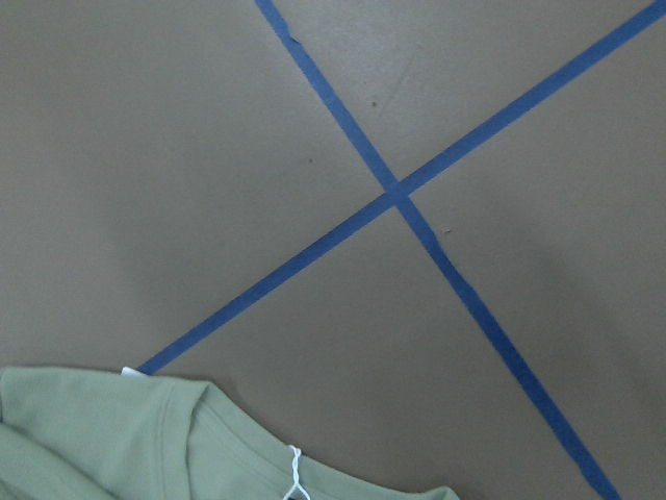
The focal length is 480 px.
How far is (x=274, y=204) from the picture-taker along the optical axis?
320 millimetres

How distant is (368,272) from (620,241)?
0.465 ft

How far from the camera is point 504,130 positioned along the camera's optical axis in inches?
11.34

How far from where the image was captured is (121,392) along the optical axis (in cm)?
32.9

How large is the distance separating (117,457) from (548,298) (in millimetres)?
295

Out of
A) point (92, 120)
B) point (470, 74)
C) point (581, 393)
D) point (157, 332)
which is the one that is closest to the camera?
point (581, 393)

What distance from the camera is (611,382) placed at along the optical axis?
0.258m

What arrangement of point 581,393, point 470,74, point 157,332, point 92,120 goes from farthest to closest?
1. point 92,120
2. point 157,332
3. point 470,74
4. point 581,393

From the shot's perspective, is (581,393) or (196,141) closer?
(581,393)

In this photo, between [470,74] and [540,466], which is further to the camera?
[470,74]

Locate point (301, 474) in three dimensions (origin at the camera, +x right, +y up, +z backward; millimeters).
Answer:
(-20, -137, -292)

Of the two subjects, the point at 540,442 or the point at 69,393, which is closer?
the point at 540,442

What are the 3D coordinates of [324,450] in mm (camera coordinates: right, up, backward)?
(-6, -122, -292)

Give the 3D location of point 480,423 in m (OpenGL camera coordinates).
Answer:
(0.082, -0.099, -0.272)

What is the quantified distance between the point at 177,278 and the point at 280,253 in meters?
0.076

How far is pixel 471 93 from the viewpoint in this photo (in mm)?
295

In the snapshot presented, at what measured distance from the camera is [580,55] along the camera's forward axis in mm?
282

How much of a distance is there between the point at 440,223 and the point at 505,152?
0.185 feet

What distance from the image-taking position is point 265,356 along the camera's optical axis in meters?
0.309

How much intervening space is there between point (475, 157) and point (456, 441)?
166 mm

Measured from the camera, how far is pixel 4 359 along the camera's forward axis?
1.180 feet

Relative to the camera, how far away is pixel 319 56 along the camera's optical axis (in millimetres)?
325

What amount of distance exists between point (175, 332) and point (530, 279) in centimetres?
22.8
